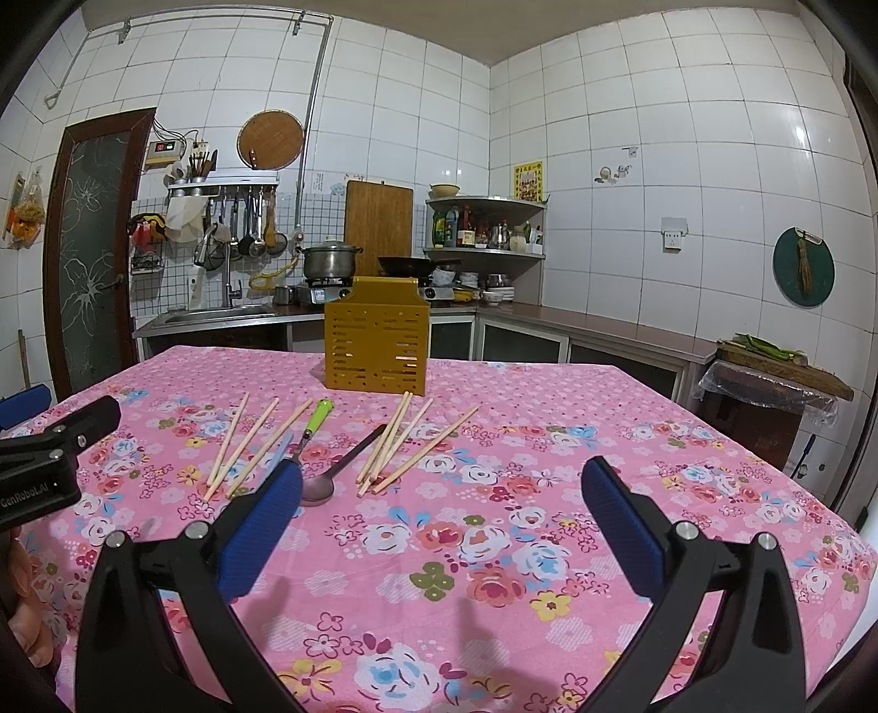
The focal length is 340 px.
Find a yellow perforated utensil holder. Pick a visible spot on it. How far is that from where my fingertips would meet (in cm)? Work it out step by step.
Where the fingertips would meet: pixel (442, 453), depth ≈ 12.9 cm
Yellow perforated utensil holder: pixel (376, 349), depth ≈ 48.1 cm
Ahead = object depth - fingertip depth = 48.1 - 12.9 = 35.2 cm
Right of the fingertips ≈ -9.2 cm
Down from the fingertips ≈ -5.2 cm
Straight-line distance = sqrt(ahead^2 + right^2 + down^2) = sqrt(35.2^2 + (-9.2)^2 + (-5.2)^2) = 36.8 cm
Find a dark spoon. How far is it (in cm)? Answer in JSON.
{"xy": [341, 467], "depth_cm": 29.3}
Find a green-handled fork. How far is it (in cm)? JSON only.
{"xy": [314, 422], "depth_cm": 36.8}
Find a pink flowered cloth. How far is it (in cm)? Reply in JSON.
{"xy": [549, 471], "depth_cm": 31.0}
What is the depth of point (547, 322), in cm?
132.1
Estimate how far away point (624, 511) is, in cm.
7.4
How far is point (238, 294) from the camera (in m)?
1.382
